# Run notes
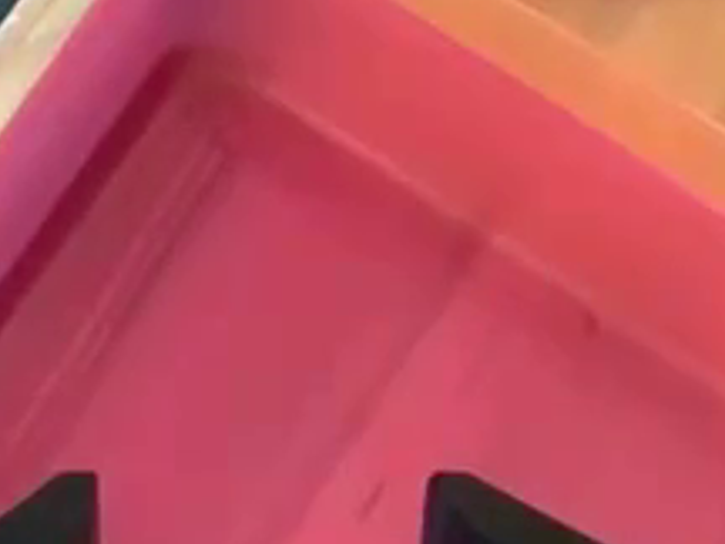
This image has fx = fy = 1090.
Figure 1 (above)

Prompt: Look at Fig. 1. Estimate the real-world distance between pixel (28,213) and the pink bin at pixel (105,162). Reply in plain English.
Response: Between pixel (28,213) and the pink bin at pixel (105,162), the distance is 35 mm.

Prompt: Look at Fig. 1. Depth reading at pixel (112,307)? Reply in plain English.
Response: Looking through the camera, pixel (112,307) is about 277 mm away.

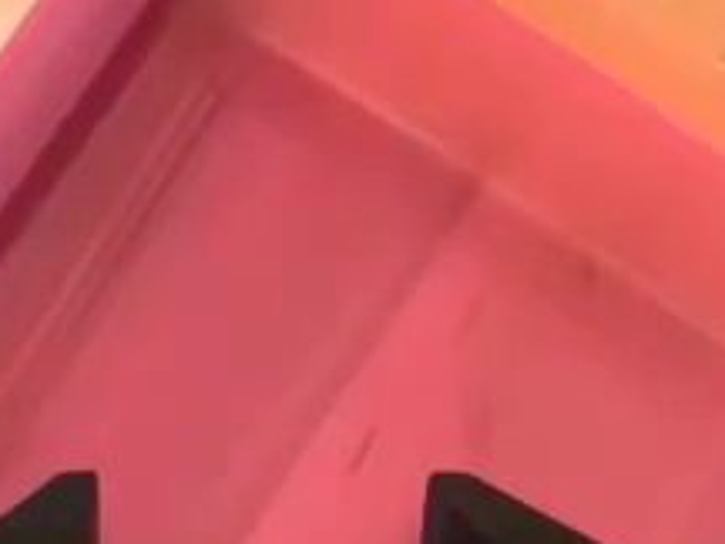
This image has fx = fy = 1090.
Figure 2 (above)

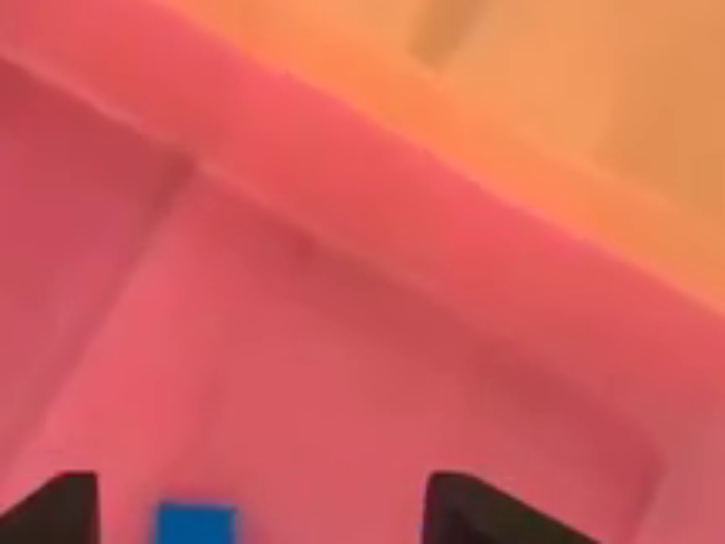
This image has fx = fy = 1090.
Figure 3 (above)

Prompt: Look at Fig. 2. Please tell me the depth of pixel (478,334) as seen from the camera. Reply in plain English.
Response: Pixel (478,334) lies at roughly 283 mm from the camera.

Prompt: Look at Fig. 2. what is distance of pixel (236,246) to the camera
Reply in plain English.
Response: The range from the camera to pixel (236,246) is 279 mm.

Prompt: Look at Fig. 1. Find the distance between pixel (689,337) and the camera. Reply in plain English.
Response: Pixel (689,337) appears at a camera distance of 288 mm.

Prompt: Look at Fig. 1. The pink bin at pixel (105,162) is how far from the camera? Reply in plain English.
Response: From the look of it, the pink bin at pixel (105,162) is 281 mm from the camera.

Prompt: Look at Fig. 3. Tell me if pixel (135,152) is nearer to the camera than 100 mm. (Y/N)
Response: N

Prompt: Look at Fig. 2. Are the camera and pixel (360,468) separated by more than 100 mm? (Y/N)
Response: Y

